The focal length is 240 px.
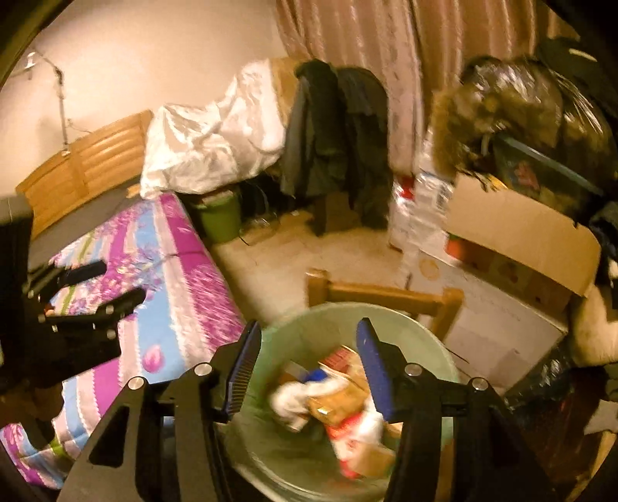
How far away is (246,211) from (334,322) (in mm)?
1382

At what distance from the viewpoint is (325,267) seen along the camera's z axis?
127.1cm

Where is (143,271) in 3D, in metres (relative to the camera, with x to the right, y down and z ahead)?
(-0.374, 0.018, 0.447)

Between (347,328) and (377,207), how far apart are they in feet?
4.23

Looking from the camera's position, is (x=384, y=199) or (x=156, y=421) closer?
(x=156, y=421)

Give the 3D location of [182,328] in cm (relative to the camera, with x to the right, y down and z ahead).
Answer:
(-19.3, 9.9, 31.7)

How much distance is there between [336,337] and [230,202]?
4.057 ft

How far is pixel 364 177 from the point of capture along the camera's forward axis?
3.822 ft

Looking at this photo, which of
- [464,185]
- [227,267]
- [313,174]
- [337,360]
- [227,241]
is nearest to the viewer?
[337,360]

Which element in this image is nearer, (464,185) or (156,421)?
(156,421)

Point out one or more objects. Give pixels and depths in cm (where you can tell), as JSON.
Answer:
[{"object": "green-lined trash bin", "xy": [433, 348], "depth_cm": 25.8}, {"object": "green bucket", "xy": [220, 220], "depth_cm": 139.0}, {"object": "wooden headboard", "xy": [85, 162]}]

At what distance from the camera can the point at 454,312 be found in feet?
1.04

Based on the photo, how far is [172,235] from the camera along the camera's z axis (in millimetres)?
566

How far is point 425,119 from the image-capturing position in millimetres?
872

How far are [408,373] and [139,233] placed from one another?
81.8cm

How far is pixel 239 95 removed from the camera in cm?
139.4

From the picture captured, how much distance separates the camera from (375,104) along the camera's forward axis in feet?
2.94

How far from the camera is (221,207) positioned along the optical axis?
1.34 meters
